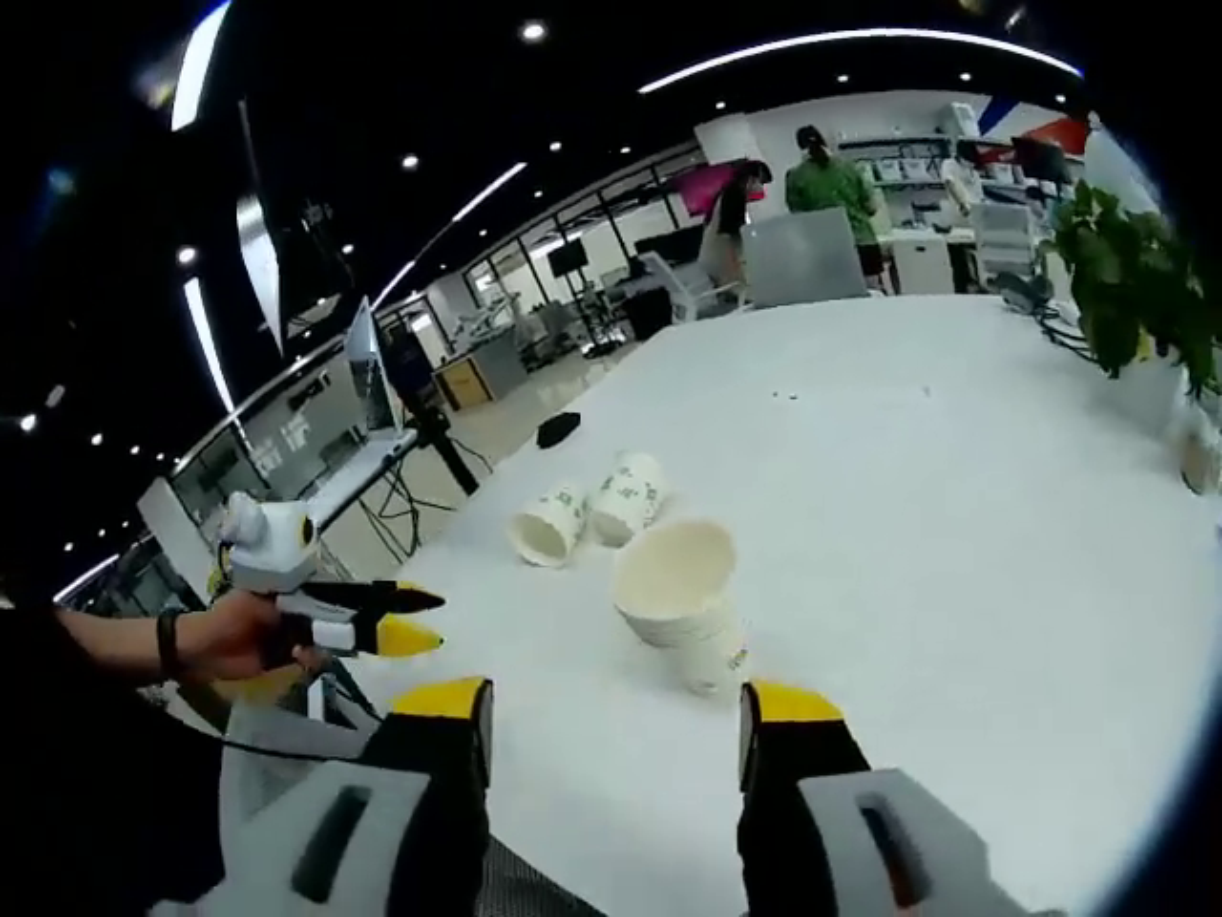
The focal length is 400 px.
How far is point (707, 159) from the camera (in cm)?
303.0
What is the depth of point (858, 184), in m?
1.31
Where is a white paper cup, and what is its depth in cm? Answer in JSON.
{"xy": [545, 533], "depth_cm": 43.2}
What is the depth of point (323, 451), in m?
4.62
